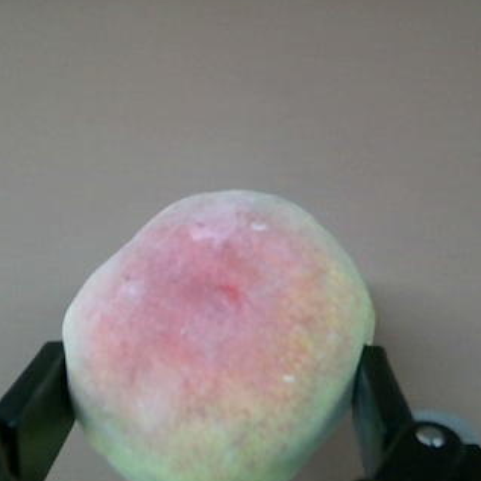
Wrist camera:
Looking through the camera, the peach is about 12 cm away.
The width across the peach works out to 7 cm.
